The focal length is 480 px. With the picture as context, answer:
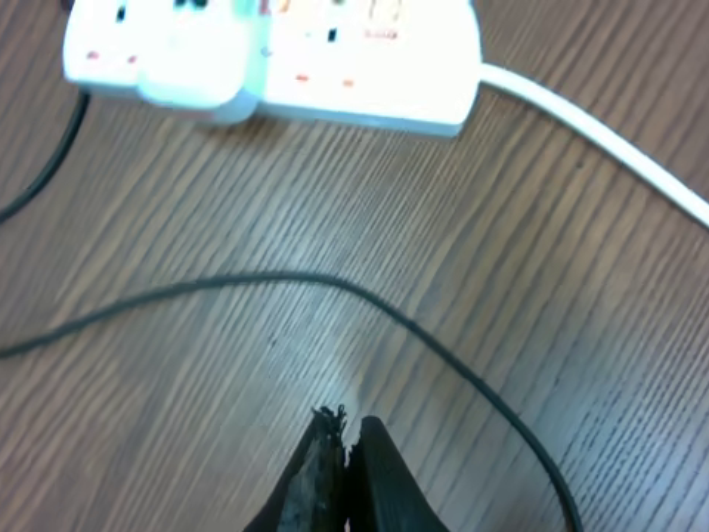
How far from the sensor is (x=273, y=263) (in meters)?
0.26

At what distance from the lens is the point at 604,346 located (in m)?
0.24

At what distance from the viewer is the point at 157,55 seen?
206 mm

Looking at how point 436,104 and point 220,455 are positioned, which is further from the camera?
point 220,455

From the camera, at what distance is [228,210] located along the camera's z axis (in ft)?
0.86

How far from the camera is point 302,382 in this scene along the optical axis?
252mm

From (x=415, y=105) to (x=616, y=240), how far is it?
0.12 m

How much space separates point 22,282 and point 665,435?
350 mm

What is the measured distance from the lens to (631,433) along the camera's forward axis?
236 millimetres

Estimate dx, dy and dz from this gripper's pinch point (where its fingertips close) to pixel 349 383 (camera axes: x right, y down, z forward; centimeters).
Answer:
(-0.3, 2.7, 15.4)

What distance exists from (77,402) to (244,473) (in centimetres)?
10.0

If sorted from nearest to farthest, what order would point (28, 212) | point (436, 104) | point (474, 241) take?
point (436, 104) < point (474, 241) < point (28, 212)

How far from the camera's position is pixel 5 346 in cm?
26.7

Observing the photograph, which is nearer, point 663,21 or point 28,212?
point 663,21

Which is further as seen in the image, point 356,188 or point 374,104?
point 356,188

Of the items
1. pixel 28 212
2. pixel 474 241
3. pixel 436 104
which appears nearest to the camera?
pixel 436 104

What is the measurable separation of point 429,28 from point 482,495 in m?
0.23

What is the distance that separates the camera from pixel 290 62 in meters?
0.24

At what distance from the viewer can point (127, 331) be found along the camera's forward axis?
26.2 centimetres

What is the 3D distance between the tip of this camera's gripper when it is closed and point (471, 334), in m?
0.16

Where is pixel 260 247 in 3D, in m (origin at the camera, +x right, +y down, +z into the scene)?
(-0.050, -0.010, 0.258)

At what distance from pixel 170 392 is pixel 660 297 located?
0.26 m

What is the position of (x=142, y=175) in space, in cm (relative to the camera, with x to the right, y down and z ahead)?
(-11.8, -5.1, 26.6)

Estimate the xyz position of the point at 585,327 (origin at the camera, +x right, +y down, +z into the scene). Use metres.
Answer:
(0.117, 0.031, 0.240)

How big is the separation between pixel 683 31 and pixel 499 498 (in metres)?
0.26

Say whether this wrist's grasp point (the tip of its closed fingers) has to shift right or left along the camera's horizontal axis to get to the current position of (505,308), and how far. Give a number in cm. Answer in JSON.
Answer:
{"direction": "right", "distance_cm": 7.7}

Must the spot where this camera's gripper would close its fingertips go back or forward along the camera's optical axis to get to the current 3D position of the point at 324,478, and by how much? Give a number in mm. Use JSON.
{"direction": "back", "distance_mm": 28}
